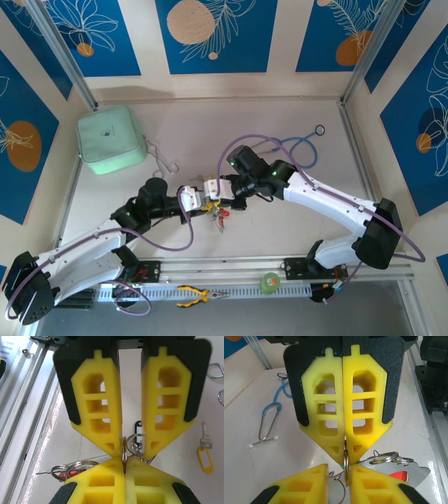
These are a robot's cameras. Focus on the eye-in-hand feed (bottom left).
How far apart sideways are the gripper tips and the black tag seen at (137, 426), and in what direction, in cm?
right by 2.4 cm
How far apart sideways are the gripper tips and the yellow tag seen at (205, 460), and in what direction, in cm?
right by 15.2 cm
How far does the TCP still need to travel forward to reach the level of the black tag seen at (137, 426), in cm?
approx. 17.3 cm
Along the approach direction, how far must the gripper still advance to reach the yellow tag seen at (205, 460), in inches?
approx. 5.8 in
